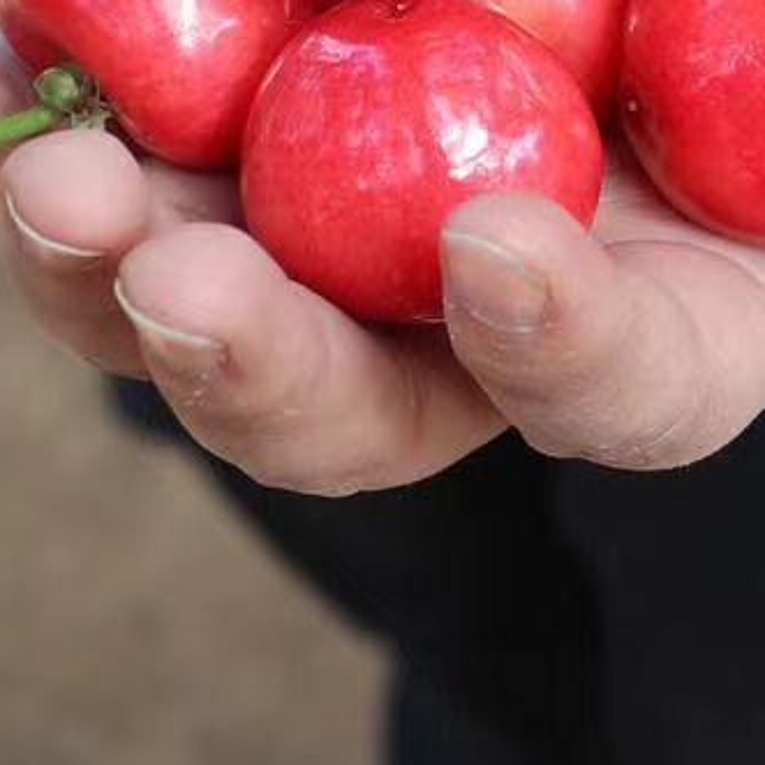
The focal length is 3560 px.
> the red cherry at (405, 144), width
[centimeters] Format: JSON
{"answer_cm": 3.1}
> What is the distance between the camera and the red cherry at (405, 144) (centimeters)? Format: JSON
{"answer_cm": 31.2}
